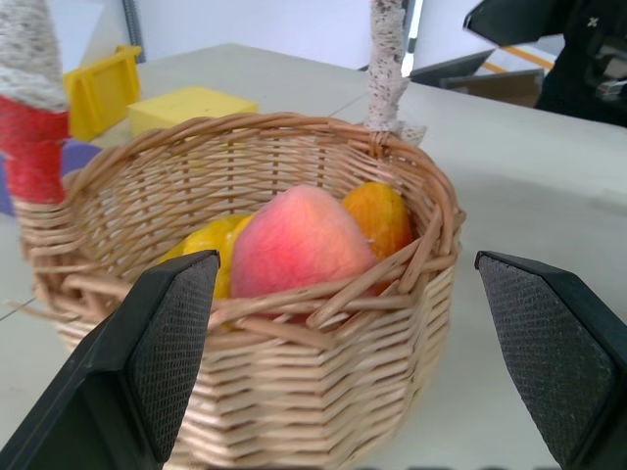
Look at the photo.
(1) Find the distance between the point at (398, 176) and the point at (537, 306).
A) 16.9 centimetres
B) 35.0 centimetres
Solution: A) 16.9 centimetres
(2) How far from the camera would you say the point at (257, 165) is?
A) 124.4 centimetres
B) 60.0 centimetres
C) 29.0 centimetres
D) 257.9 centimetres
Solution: C) 29.0 centimetres
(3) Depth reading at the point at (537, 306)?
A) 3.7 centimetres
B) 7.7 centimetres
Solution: B) 7.7 centimetres
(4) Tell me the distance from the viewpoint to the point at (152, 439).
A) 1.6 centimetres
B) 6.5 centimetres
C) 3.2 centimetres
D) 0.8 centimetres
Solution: B) 6.5 centimetres
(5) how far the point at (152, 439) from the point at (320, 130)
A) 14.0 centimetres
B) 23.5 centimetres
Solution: B) 23.5 centimetres
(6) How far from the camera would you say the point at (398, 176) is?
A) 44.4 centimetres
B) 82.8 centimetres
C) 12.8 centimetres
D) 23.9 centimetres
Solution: D) 23.9 centimetres
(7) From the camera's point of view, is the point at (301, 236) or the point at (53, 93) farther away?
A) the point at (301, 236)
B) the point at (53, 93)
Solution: A) the point at (301, 236)
